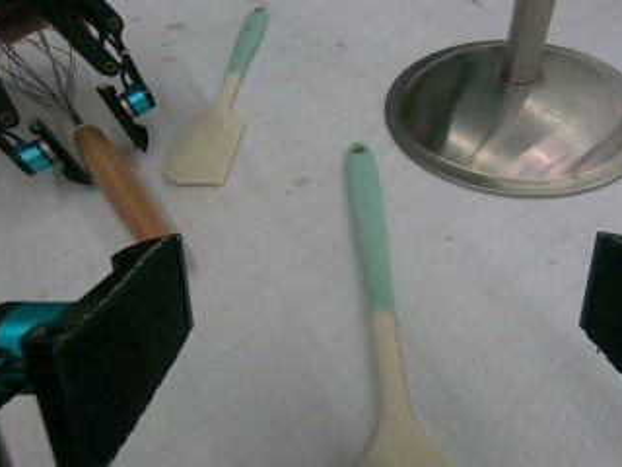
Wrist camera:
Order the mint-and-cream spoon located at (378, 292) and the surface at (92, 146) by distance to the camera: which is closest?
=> Between the mint-and-cream spoon located at (378, 292) and the surface at (92, 146), the one more in the foreground is the mint-and-cream spoon located at (378, 292).
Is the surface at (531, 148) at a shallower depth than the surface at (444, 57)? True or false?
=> True
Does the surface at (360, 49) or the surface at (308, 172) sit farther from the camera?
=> Of the surface at (360, 49) and the surface at (308, 172), the camera is farther from the surface at (360, 49).
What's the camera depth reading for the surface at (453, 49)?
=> The surface at (453, 49) sits 0.283 meters from the camera.
